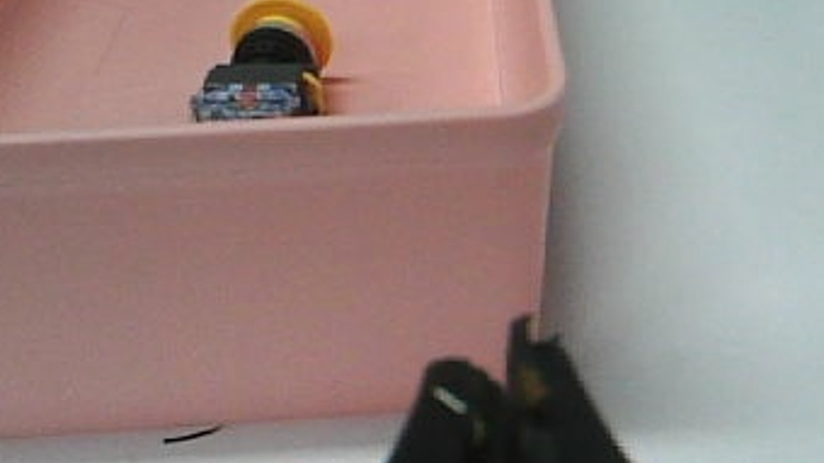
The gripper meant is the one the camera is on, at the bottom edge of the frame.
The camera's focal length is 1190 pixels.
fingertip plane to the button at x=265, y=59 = 313 millimeters.
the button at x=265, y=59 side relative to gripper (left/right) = Left.
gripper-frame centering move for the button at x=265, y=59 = Left: 83 millimeters, then down: 60 millimeters.
